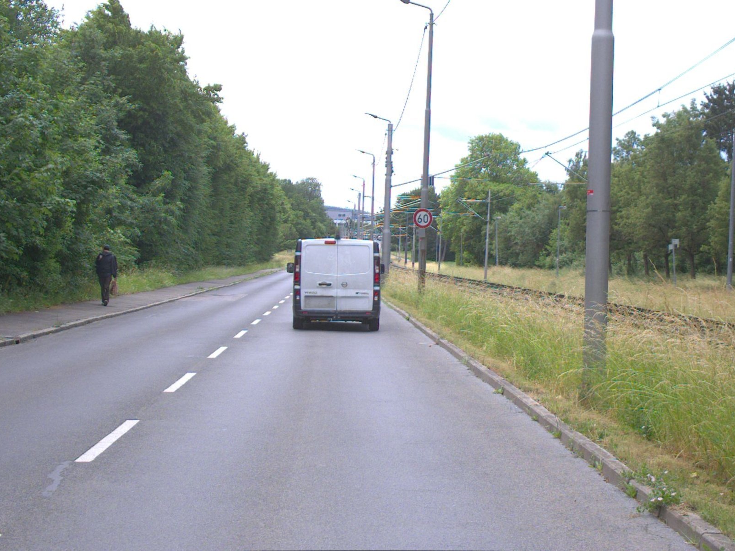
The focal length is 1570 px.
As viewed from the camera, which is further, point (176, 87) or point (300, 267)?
point (176, 87)

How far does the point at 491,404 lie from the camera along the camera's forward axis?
16.2m

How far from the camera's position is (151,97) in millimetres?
73765

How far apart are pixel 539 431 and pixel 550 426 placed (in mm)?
422

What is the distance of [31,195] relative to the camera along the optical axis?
3641cm

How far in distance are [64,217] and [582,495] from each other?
1174 inches

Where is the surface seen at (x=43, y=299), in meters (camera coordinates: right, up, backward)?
(-7.66, -0.57, -37.15)

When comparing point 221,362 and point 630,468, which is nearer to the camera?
point 630,468

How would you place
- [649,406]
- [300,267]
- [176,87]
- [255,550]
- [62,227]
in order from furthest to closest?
[176,87], [62,227], [300,267], [649,406], [255,550]

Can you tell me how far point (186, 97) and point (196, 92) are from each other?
5.60 feet

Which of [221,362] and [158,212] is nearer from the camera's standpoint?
[221,362]

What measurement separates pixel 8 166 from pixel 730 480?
21.4 meters

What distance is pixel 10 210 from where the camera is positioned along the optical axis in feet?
111

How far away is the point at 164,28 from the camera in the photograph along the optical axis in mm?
75159

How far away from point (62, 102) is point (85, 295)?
786cm

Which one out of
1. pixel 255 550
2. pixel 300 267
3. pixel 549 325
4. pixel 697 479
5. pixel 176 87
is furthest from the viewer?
pixel 176 87

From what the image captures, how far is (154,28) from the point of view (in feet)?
247

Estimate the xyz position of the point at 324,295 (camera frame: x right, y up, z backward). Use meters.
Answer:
(-0.89, -0.39, -32.20)

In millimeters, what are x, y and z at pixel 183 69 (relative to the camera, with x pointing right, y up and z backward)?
(-8773, 9799, -75112)

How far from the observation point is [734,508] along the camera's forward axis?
29.4 ft

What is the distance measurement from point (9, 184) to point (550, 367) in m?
19.3

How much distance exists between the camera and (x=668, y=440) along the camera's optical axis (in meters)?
12.0

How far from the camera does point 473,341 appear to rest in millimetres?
26900
